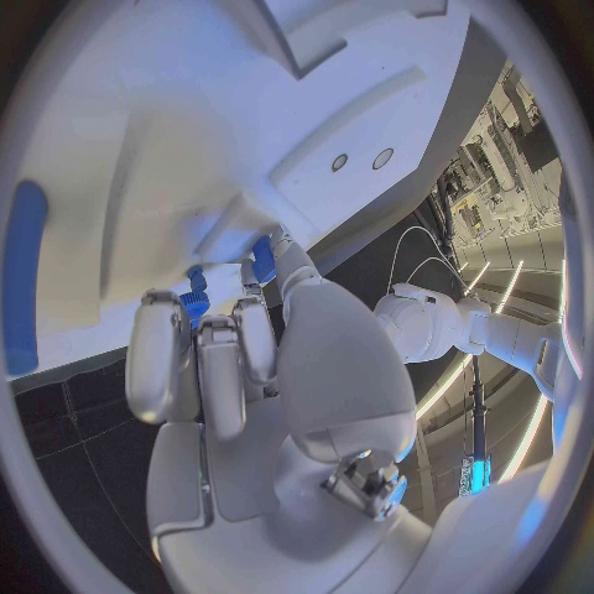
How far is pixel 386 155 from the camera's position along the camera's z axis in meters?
0.106

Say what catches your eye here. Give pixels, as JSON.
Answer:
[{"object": "board", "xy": [149, 149]}]

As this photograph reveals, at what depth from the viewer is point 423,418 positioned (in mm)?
1981

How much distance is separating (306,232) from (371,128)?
10.8 centimetres

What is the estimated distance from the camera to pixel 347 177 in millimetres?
114

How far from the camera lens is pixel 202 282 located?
0.399 ft

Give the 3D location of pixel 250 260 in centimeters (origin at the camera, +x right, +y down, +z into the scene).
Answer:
(-3.4, -2.4, 13.7)

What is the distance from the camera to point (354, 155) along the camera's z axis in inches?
3.66

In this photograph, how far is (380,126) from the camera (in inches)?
2.96

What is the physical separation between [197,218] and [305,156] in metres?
0.066

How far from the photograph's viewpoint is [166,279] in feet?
0.350

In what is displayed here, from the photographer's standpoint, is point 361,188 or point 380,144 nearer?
point 380,144

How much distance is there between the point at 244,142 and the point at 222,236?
0.171 feet

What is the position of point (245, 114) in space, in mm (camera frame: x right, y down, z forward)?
(-18, -58, 50)

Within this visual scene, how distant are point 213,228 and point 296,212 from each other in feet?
0.224

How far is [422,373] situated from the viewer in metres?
0.951

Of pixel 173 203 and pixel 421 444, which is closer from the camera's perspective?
pixel 173 203

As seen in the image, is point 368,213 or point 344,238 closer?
point 368,213
